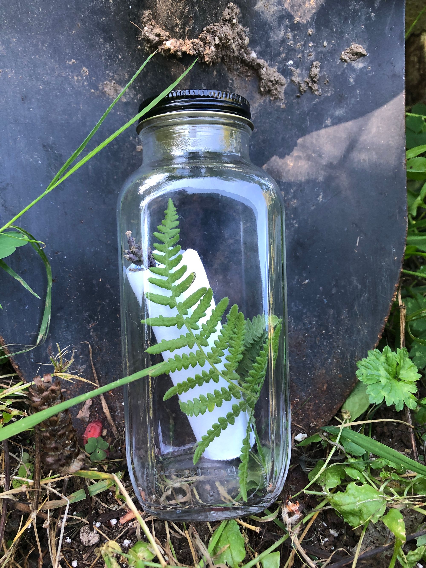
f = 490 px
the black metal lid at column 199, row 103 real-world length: 4.7 centimetres.
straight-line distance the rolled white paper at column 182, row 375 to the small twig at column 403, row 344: 12.3 centimetres.
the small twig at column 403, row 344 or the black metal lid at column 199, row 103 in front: The black metal lid.
